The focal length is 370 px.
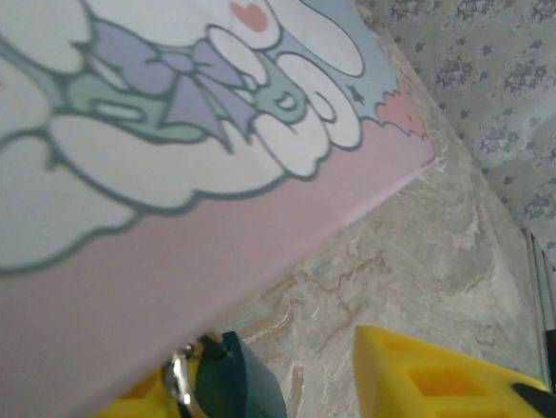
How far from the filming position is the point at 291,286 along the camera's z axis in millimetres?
151

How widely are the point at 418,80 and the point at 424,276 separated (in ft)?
1.106

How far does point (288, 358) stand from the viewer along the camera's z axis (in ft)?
0.440

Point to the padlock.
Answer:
(246, 387)

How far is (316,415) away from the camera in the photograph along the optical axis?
13.1 cm

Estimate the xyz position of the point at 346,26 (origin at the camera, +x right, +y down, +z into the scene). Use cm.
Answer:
(1.9, -5.2, 10.5)

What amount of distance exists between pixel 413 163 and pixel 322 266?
0.086 meters

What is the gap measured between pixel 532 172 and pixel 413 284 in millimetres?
403

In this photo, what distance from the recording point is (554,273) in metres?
0.537

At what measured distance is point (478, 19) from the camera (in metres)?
0.478

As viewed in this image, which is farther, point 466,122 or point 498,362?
point 466,122

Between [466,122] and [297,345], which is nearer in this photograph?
[297,345]

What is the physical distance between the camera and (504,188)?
53.6 centimetres

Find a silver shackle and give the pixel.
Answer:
(178, 383)

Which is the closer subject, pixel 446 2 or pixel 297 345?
pixel 297 345

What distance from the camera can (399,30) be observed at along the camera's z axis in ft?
1.717

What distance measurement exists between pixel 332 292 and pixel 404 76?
359 millimetres

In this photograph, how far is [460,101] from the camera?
521 mm

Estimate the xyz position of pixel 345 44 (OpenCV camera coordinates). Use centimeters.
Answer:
(1.8, -4.3, 9.8)
